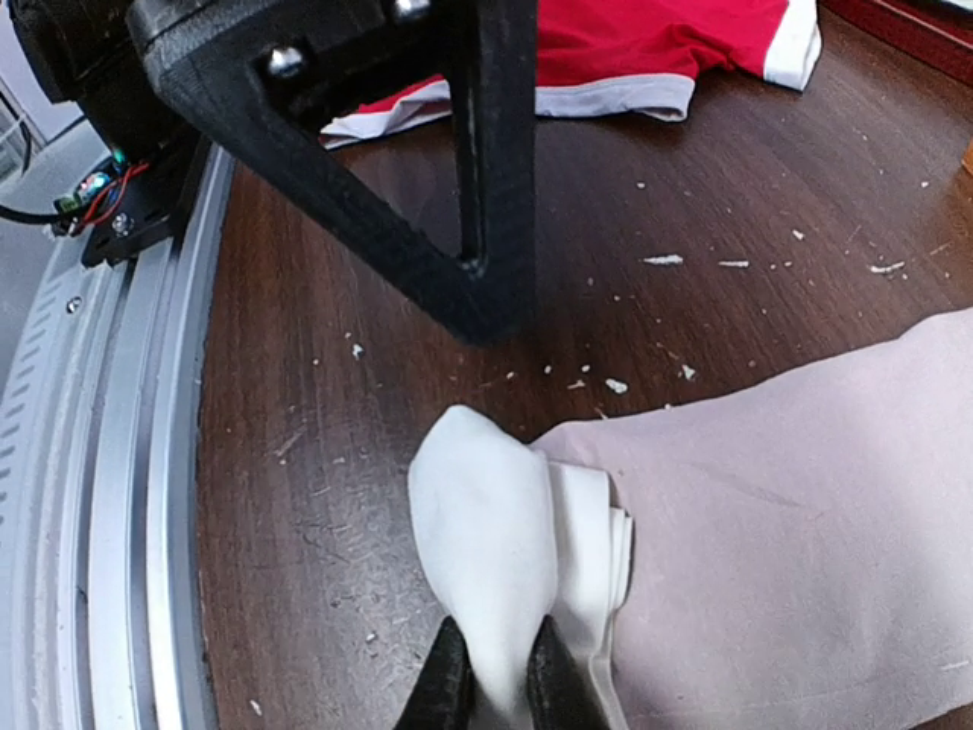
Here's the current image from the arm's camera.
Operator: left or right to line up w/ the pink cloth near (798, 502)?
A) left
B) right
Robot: B) right
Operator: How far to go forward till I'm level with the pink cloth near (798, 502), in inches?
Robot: 0.7 inches
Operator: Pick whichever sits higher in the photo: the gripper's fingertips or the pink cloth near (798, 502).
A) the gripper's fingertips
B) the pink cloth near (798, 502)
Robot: B) the pink cloth near (798, 502)
